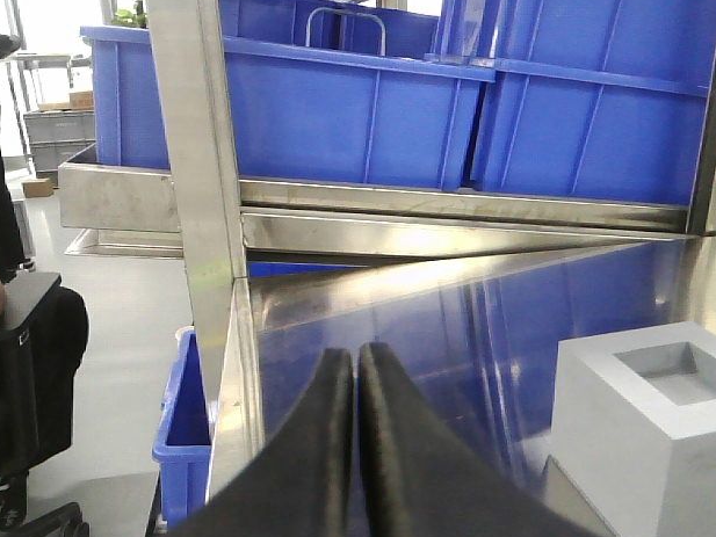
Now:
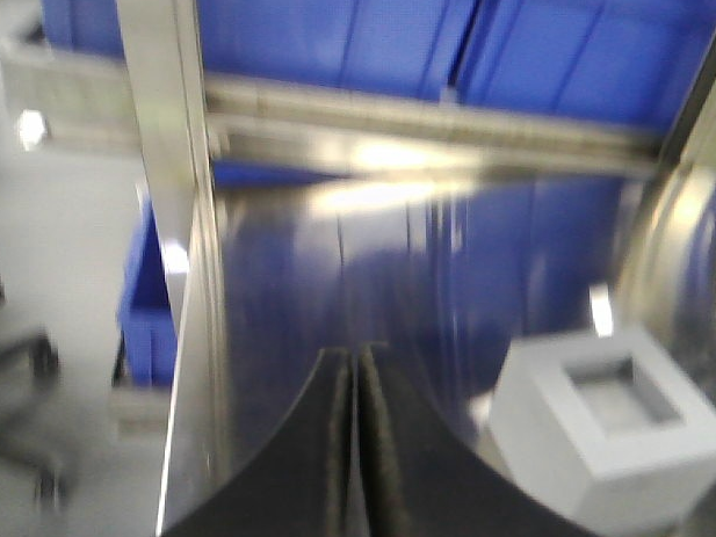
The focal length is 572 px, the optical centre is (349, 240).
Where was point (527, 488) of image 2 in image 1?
[605, 503]
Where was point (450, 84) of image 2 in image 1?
[466, 176]
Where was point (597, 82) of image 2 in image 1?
[607, 163]
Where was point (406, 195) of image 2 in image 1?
[437, 271]
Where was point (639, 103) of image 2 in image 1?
[654, 180]
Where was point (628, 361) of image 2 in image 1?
[686, 347]
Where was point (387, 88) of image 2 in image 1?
[407, 182]
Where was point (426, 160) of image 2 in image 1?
[452, 241]
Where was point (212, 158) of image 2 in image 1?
[247, 245]
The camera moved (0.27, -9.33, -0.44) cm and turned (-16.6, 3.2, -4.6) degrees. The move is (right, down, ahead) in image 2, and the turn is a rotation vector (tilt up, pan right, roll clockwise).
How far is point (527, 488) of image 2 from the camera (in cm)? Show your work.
In image 1: (605, 503)
Lens distortion: small
Corrected for the turn = (605, 503) rotated by (16.6, -3.2, 4.6) degrees = (534, 334)
Shift in y = 334 - 488 = -154 px
Pixels from centre = 334 - 240 = 94 px
Depth = (focal length × move down - pixels from centre × move ahead) / shift = (572 × (-9.33) - 94 × (-0.44)) / (-154) = (-5336.76 - (-41.36)) / (-154) = -5295.4 / (-154) = 34.4 cm
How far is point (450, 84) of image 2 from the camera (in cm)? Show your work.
In image 1: (466, 176)
Lens distortion: small
Corrected for the turn = (466, 176) rotated by (16.6, -3.2, 4.6) degrees = (453, 9)
Shift in y = 9 - 84 = -75 px
Pixels from centre = 9 - 240 = -231 px
Depth = (focal length × move down - pixels from centre × move ahead) / shift = (572 × (-9.33) - (-231) × (-0.44)) / (-75) = (-5336.76 - 101.64) / (-75) = -5438.4 / (-75) = 72.5 cm
